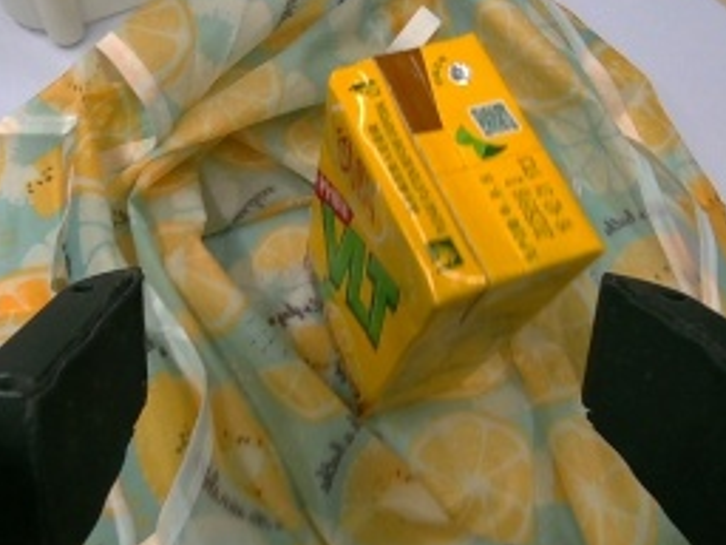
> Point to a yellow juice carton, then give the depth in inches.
[443, 234], 5.1 inches
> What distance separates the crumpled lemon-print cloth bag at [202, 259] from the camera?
7.1 inches.
